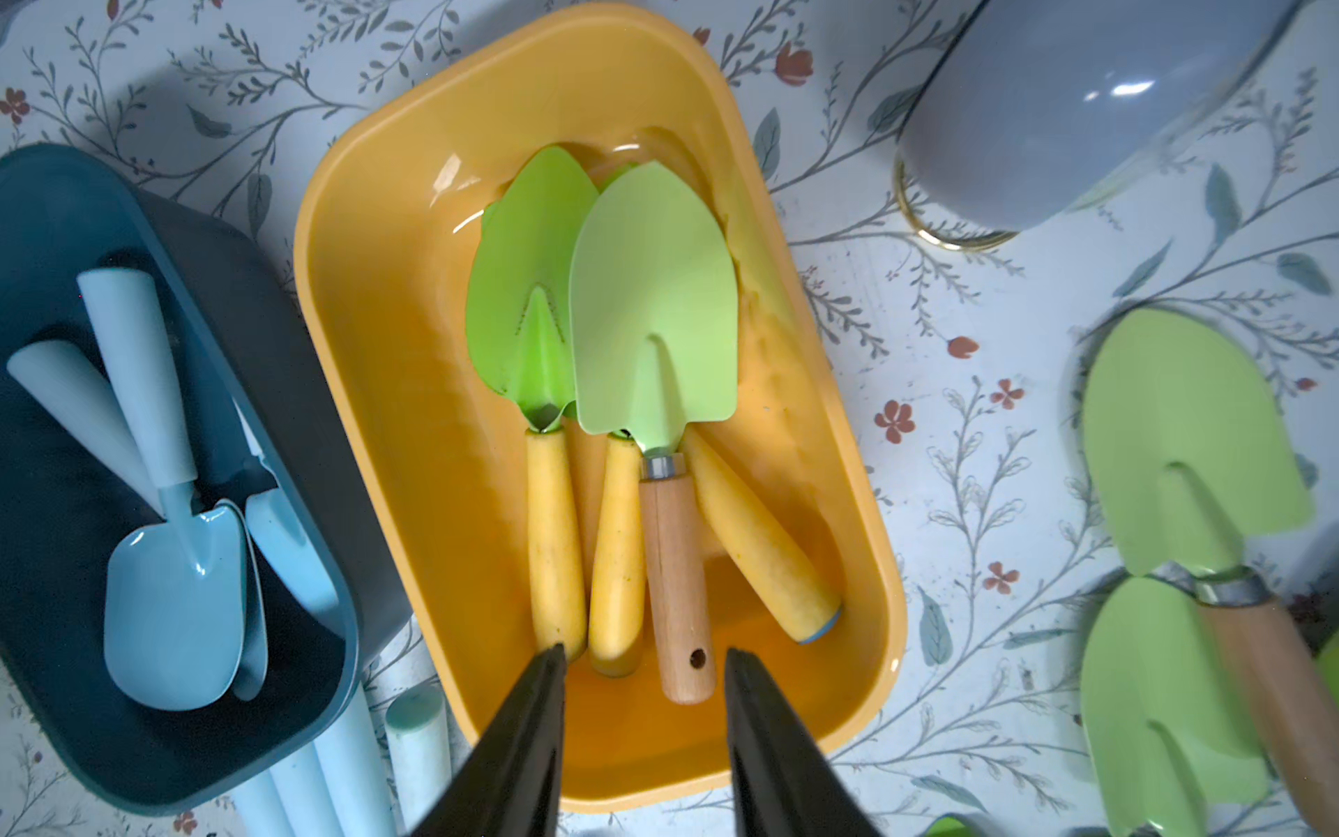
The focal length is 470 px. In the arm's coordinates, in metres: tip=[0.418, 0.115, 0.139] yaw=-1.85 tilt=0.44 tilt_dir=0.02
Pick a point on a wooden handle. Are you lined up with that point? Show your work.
Wooden handle: at (676, 577)
Spot straight below the gripper: (682, 542)
Offset right in the picture: about -0.002 m
Offset up in the picture: about -0.012 m
Picture right, in the arm's axes = (cos(yaw), sin(yaw)) = (cos(-1.85), sin(-1.85)) = (-0.276, -0.961)
Picture up, in the arm's axes = (-sin(yaw), cos(yaw)) = (0.961, -0.276)
Move = offset right * picture right + offset up * picture up = -0.002 * (-0.276, -0.961) + (-0.012) * (0.961, -0.276) = (-0.011, 0.005) m
New position = tip + move = (0.418, 0.115) + (-0.011, 0.005) = (0.407, 0.120) m
Length of the move = sqrt((-0.011)^2 + 0.005^2) = 0.012 m
Lined up (within 0.02 m)? 0.012 < 0.02, so yes
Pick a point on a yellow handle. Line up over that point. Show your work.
Yellow handle: at (555, 545)
Spot straight below the gripper: (682, 542)
Offset right in the picture: about -0.055 m
Offset up in the picture: about -0.007 m
Picture right, in the arm's axes = (cos(yaw), sin(yaw)) = (cos(-1.85), sin(-1.85)) = (-0.276, -0.961)
Picture up, in the arm's axes = (-sin(yaw), cos(yaw)) = (0.961, -0.276)
Move = offset right * picture right + offset up * picture up = -0.055 * (-0.276, -0.961) + (-0.007) * (0.961, -0.276) = (0.008, 0.055) m
New position = tip + move = (0.418, 0.115) + (0.008, 0.055) = (0.426, 0.170) m
Length of the move = sqrt(0.008^2 + 0.055^2) = 0.056 m
Lined up to begin with (within 0.02 m)? 0.056 >= 0.02, so no
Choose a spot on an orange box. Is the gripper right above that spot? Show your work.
Orange box: at (602, 82)
Spot straight below the gripper: (682, 542)
Offset right in the picture: about -0.031 m
Offset up in the picture: about 0.160 m
Picture right, in the arm's axes = (cos(yaw), sin(yaw)) = (cos(-1.85), sin(-1.85)) = (-0.276, -0.961)
Picture up, in the arm's axes = (-sin(yaw), cos(yaw)) = (0.961, -0.276)
Move = offset right * picture right + offset up * picture up = -0.031 * (-0.276, -0.961) + 0.160 * (0.961, -0.276) = (0.162, -0.014) m
New position = tip + move = (0.418, 0.115) + (0.162, -0.014) = (0.580, 0.101) m
Length of the move = sqrt(0.162^2 + (-0.014)^2) = 0.163 m
Lined up (within 0.02 m)? 0.163 >= 0.02, so no
